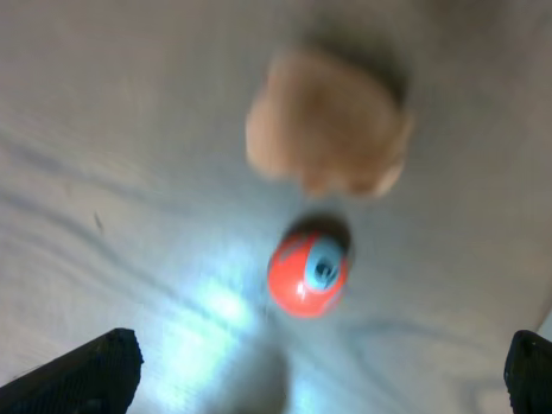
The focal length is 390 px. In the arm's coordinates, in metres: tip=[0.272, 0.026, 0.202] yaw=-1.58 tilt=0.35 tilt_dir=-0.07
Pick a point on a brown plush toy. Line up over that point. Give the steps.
Brown plush toy: pixel (329, 125)
Going straight down, the gripper lands at: (310, 236)
Gap right in the picture ≈ 0.010 m
Gap up in the picture ≈ 0.070 m
Picture right, in the arm's axes = (cos(yaw), sin(yaw)) = (cos(-1.58), sin(-1.58)) = (-0.009, -1.000)
Picture up, in the arm's axes = (-sin(yaw), cos(yaw)) = (1.000, -0.009)
Move = gap right × picture right + gap up × picture up = 0.010 × (-0.009, -1.000) + 0.070 × (1.000, -0.009) = (0.070, -0.011) m
New position = tip + move = (0.272, 0.026) + (0.070, -0.011) = (0.342, 0.015) m
Distance to move = √(0.070² + (-0.011)²) = 0.071 m
Lined up already (within 0.02 m)? 0.071 ≥ 0.02, so no
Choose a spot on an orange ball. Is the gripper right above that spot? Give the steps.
Orange ball: pixel (308, 272)
Going straight down, the gripper lands at: (310, 236)
Gap right in the picture ≈ -0.002 m
Gap up in the picture ≈ -0.022 m
Picture right, in the arm's axes = (cos(yaw), sin(yaw)) = (cos(-1.58), sin(-1.58)) = (-0.009, -1.000)
Picture up, in the arm's axes = (-sin(yaw), cos(yaw)) = (1.000, -0.009)
Move = gap right × picture right + gap up × picture up = -0.002 × (-0.009, -1.000) + (-0.022) × (1.000, -0.009) = (-0.022, 0.002) m
New position = tip + move = (0.272, 0.026) + (-0.022, 0.002) = (0.250, 0.028) m
Distance to move = √((-0.022)² + 0.002²) = 0.022 m
Lined up (within 0.02 m)? 0.022 ≥ 0.02, so no
